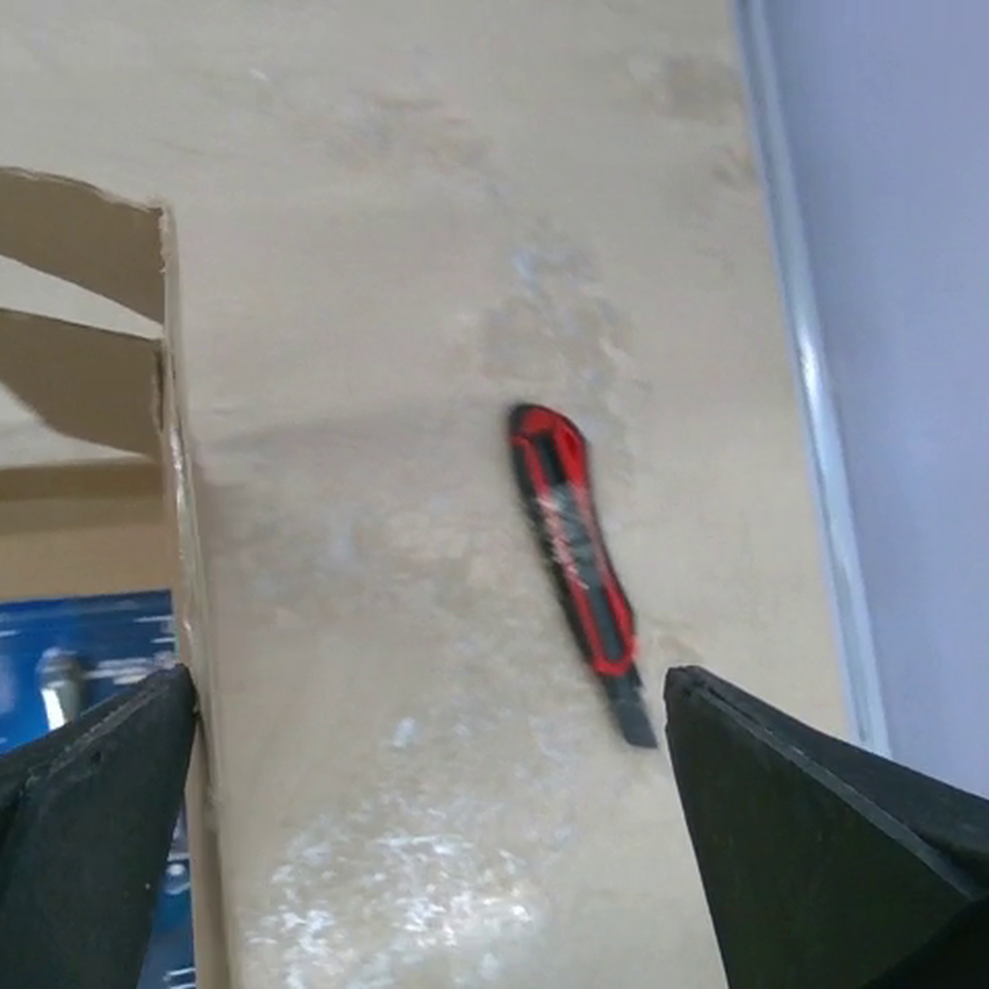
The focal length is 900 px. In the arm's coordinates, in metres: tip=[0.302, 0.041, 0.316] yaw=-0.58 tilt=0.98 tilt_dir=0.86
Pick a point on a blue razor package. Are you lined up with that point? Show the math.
Blue razor package: pixel (64, 648)
Spot straight below the gripper: (323, 651)
Error right in the picture ≈ -0.120 m
Error up in the picture ≈ 0.001 m
Picture right, in the arm's axes = (cos(yaw), sin(yaw)) = (cos(-0.58), sin(-0.58)) = (0.836, -0.548)
Picture up, in the arm's axes = (-sin(yaw), cos(yaw)) = (0.548, 0.836)
Move = error right · picture right + error up · picture up = -0.120 · (0.836, -0.548) + 0.001 · (0.548, 0.836) = (-0.100, 0.067) m
New position = tip + move = (0.302, 0.041) + (-0.100, 0.067) = (0.202, 0.108) m
Distance to move = √((-0.100)² + 0.067²) = 0.120 m
Lined up (within 0.02 m)? 0.120 ≥ 0.02, so no
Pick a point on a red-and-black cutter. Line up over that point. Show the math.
Red-and-black cutter: pixel (551, 454)
Spot straight below the gripper: (323, 651)
Error right in the picture ≈ 0.113 m
Error up in the picture ≈ 0.101 m
Picture right, in the arm's axes = (cos(yaw), sin(yaw)) = (cos(-0.58), sin(-0.58)) = (0.836, -0.548)
Picture up, in the arm's axes = (-sin(yaw), cos(yaw)) = (0.548, 0.836)
Move = error right · picture right + error up · picture up = 0.113 · (0.836, -0.548) + 0.101 · (0.548, 0.836) = (0.150, 0.023) m
New position = tip + move = (0.302, 0.041) + (0.150, 0.023) = (0.452, 0.064) m
Distance to move = √(0.150² + 0.023²) = 0.152 m
Lined up already (within 0.02 m)? 0.152 ≥ 0.02, so no
